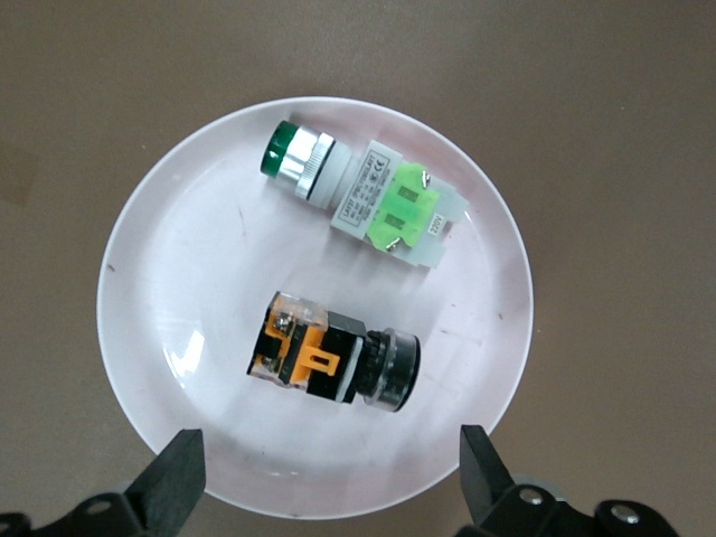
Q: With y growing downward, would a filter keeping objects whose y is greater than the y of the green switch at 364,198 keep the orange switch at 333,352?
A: yes
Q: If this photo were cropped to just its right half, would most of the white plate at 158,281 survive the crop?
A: no
